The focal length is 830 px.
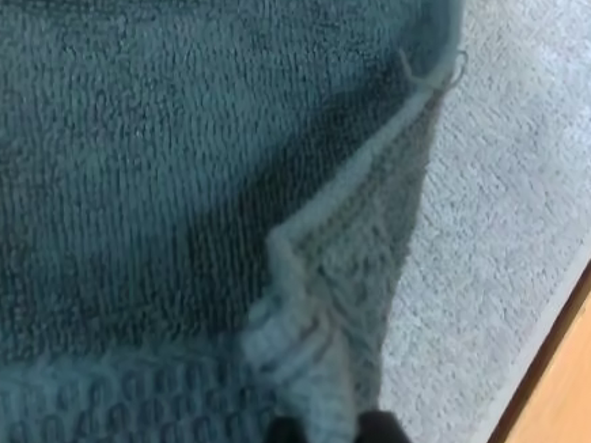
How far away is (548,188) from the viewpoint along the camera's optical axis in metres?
0.254

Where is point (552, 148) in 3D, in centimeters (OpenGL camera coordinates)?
(7.8, 2.2, -25.6)

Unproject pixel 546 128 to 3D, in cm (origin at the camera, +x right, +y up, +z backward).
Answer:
(7.7, 2.8, -25.5)

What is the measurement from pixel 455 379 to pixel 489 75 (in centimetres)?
8.9

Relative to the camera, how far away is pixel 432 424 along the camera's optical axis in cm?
22.4

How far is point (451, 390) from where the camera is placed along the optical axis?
0.228m

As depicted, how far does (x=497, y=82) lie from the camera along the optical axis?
24.6 centimetres

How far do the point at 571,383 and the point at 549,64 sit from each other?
98 millimetres

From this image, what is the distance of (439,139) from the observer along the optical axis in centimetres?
23.3

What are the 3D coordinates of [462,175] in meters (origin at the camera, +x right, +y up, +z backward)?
(0.048, 0.013, -0.237)

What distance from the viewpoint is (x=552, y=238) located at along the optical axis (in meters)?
0.253

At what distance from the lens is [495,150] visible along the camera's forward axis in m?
0.244

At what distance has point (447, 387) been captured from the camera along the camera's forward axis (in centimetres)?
22.8

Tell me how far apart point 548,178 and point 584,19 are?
0.054m

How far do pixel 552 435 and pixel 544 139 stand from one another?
8.9 centimetres

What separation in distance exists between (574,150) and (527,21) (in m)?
0.042

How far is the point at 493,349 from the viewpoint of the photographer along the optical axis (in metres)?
0.238

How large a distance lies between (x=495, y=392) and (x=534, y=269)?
3.9 cm
